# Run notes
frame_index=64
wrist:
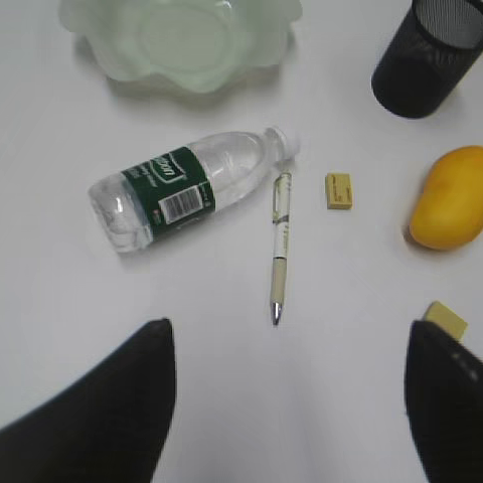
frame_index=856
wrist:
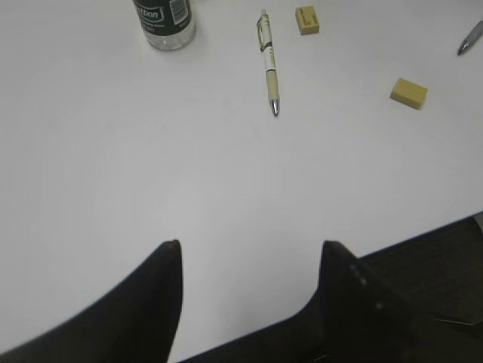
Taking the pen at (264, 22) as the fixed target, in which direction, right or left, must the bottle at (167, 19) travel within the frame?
right
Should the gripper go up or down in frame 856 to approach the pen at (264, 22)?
up
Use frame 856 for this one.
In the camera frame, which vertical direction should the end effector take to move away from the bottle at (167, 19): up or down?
down
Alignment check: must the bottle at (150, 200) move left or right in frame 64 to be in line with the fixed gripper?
right
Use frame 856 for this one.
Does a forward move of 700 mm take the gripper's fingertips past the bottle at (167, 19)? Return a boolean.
True
